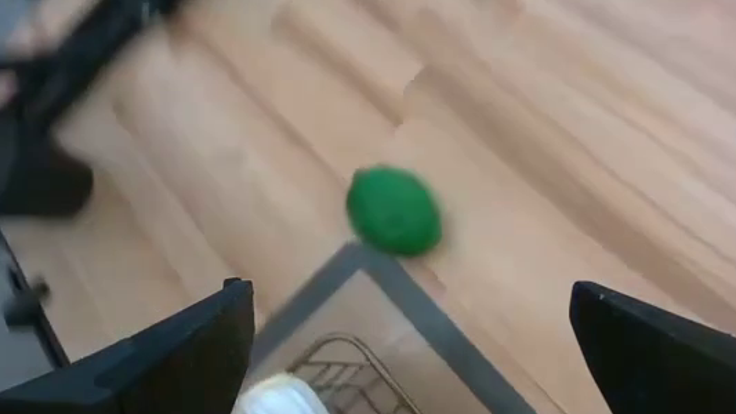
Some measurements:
viewer distance to the point at (149, 111): 20.3 inches
the point at (479, 98) distance to camera: 15.9 inches
the point at (180, 95) vs the point at (304, 294) nearer: the point at (304, 294)
camera-nearest of the point at (640, 362) and the point at (431, 8): the point at (640, 362)
camera-to-point at (37, 326) distance: 19.0 inches
